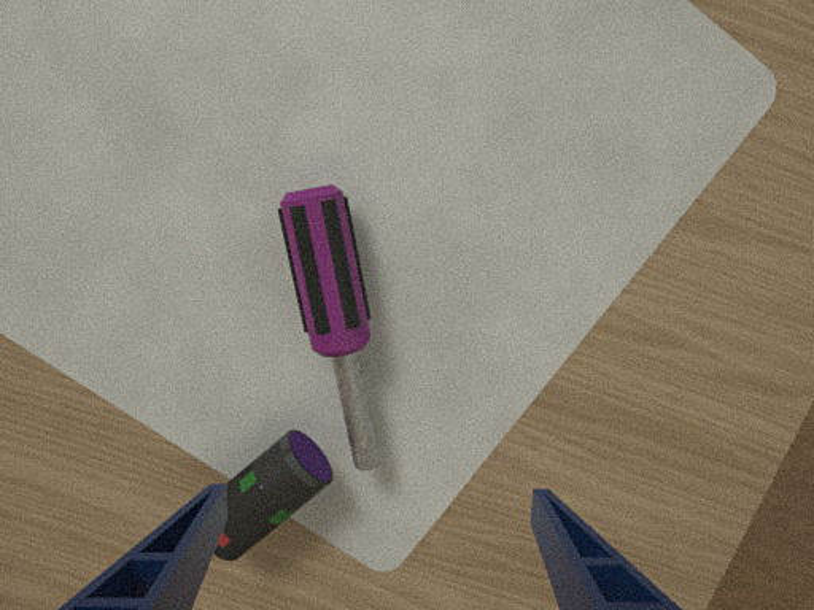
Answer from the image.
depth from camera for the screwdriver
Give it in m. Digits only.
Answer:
0.224
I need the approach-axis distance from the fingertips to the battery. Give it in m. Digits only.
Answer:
0.099
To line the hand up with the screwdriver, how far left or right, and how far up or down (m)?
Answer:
left: 0.018, up: 0.020
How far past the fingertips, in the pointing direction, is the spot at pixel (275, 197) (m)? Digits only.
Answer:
0.126
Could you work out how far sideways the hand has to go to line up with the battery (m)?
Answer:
left: 0.042
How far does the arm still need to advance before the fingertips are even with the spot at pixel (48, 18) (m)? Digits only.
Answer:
0.129
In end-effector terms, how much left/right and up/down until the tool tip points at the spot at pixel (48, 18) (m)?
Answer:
left: 0.118, up: 0.117
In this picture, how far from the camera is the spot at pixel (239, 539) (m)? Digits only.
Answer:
0.241
